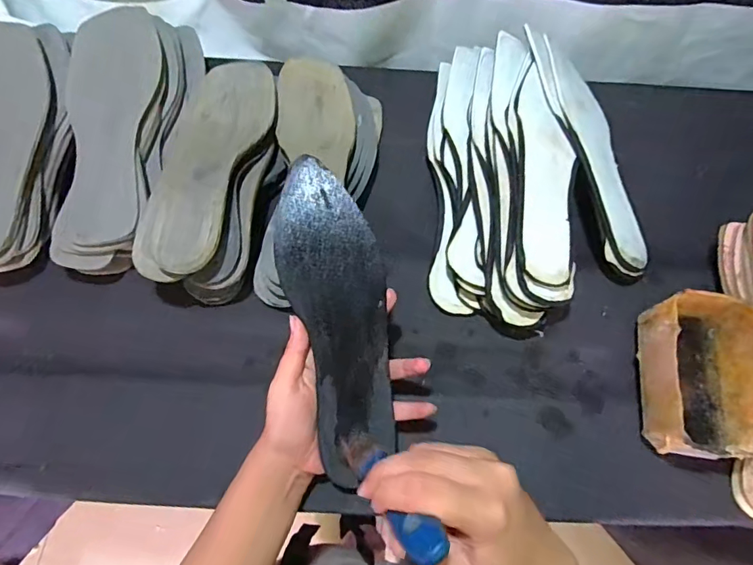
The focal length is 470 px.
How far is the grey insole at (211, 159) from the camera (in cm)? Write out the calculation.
Edge pixels: (253, 62), (154, 281)
Actual size ≈ 21.7 cm
Size in the image = sqrt((253 - 154)^2 + (281 - 62)^2) = 240 px
Depth = focal length * actual size / size in the image = 470 * 21.7 / 240 = 42.5 cm
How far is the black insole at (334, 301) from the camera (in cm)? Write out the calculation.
Edge pixels: (288, 172), (360, 481)
Actual size ≈ 24.1 cm
Size in the image = sqrt((360 - 288)^2 + (481 - 172)^2) = 317 px
Depth = focal length * actual size / size in the image = 470 * 24.1 / 317 = 35.7 cm
